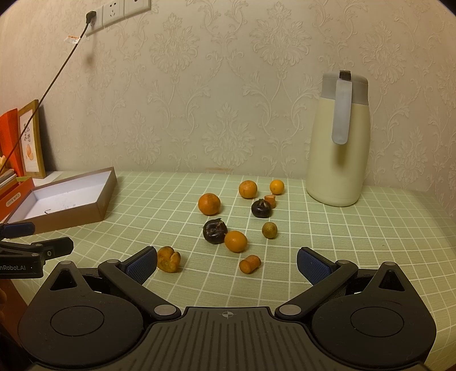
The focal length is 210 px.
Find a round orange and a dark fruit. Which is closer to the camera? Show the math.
Round orange: pixel (209, 204), depth ≈ 38.3 cm
Dark fruit: pixel (214, 229), depth ≈ 32.8 cm
Comparison: 32.8 < 38.3
Answer: dark fruit
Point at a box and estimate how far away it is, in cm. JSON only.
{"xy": [73, 201], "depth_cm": 46.0}
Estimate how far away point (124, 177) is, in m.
0.569
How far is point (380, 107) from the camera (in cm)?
38.7
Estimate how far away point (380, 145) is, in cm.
43.3
